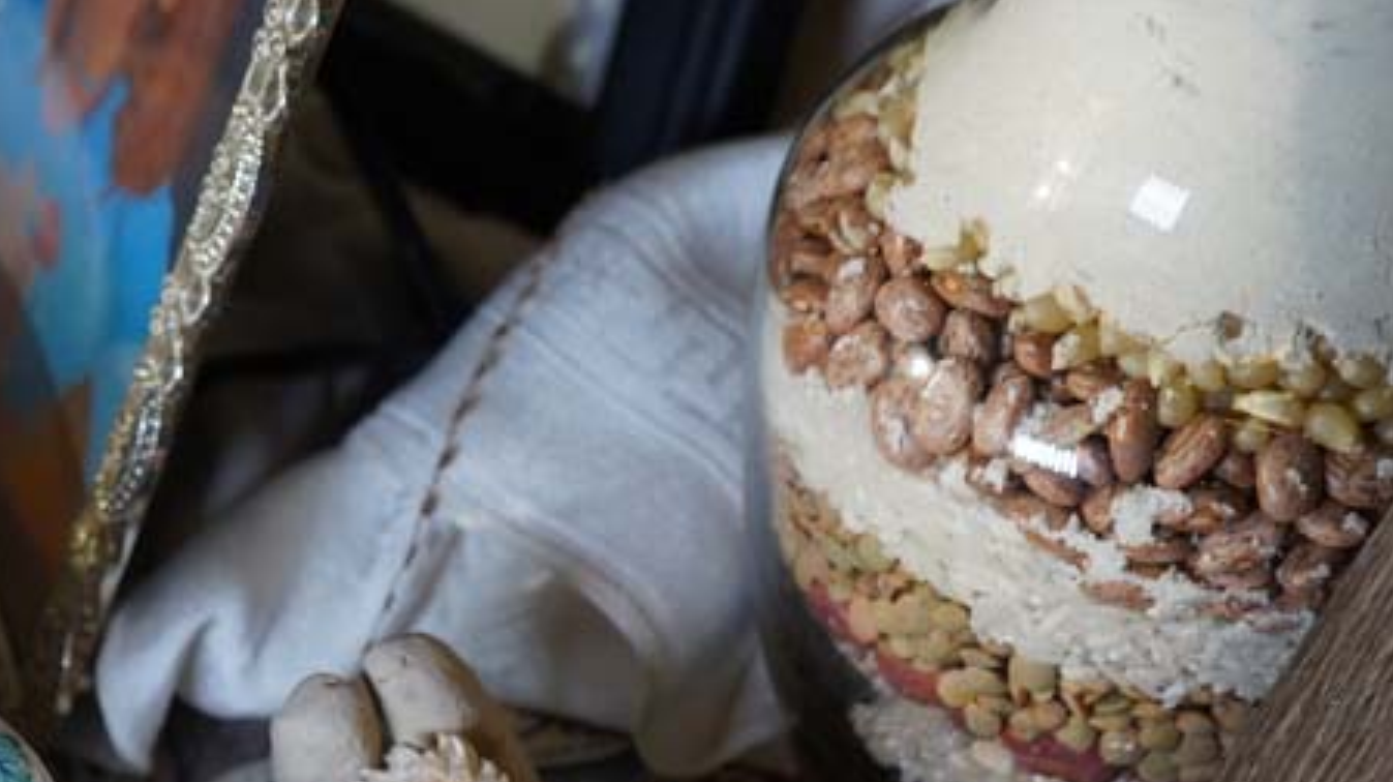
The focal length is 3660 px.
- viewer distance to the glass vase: 50.7 cm
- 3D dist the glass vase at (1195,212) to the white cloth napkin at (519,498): 14.7 cm
